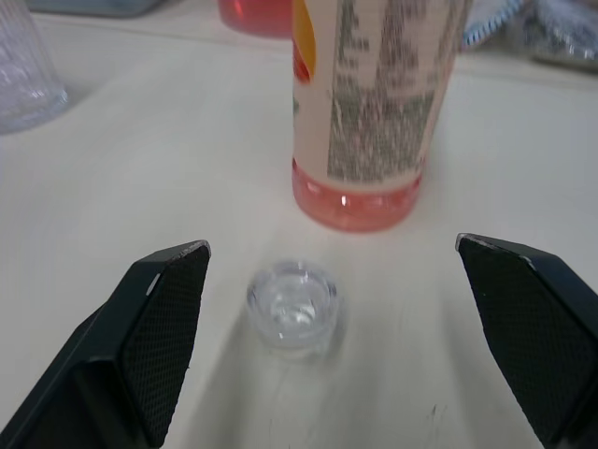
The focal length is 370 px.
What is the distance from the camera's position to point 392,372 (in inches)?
4.75

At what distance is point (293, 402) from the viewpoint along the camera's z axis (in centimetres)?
11.5

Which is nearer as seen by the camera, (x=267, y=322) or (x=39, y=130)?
(x=267, y=322)

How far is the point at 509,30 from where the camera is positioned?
295mm

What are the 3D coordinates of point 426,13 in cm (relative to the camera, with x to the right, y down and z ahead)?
(3.6, -5.8, 10.2)

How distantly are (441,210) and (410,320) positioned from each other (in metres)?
0.066

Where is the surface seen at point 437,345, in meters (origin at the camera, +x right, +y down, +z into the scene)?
(0.048, 0.043, 0.127)

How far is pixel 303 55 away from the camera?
126 millimetres

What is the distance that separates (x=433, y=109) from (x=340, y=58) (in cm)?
3.9

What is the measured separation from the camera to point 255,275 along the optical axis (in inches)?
5.81

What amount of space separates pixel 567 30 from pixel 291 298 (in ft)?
1.035

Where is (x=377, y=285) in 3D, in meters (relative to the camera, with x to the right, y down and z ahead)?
(0.031, 0.026, 0.146)

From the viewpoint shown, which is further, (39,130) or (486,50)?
(486,50)

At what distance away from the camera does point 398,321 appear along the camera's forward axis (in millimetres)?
134

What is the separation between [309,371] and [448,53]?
0.369 feet

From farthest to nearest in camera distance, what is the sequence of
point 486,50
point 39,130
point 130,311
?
point 486,50 → point 39,130 → point 130,311

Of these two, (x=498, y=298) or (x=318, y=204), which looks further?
(x=318, y=204)

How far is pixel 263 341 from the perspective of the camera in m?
0.128

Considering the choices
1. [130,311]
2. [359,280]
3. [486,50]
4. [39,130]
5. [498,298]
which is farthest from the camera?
[486,50]

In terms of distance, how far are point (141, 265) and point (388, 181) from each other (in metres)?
0.100

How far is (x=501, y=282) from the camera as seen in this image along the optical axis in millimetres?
82

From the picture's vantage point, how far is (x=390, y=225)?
6.58 inches

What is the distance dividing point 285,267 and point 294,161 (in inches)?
1.92
